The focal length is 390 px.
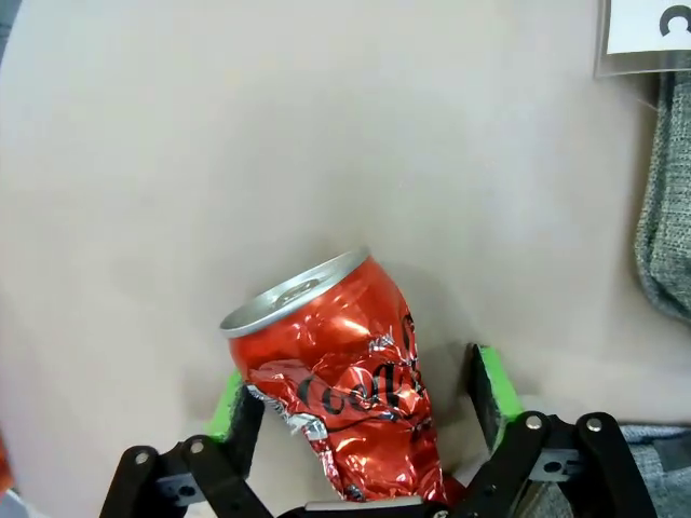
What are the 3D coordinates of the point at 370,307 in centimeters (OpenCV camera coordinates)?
(0.7, 1.1, 10.4)

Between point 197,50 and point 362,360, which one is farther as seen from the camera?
point 197,50

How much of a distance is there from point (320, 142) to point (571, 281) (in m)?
0.111

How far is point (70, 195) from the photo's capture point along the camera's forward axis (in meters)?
0.148

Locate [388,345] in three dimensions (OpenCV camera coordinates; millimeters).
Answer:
(12, 22, 107)

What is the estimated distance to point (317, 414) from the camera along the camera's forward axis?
11.4 cm

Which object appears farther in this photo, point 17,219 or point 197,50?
point 17,219

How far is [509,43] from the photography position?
0.401 ft

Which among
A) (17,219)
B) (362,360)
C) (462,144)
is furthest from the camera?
(17,219)

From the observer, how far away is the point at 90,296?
6.15 inches

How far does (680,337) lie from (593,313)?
0.061 metres

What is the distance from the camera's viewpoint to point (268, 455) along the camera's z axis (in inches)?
6.44

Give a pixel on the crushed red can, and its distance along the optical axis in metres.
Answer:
(346, 400), 0.110 metres

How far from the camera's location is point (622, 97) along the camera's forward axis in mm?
121

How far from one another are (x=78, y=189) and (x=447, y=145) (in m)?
0.159

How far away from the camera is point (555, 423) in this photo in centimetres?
9.4

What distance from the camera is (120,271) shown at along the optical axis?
152mm

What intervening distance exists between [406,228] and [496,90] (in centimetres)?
6.2
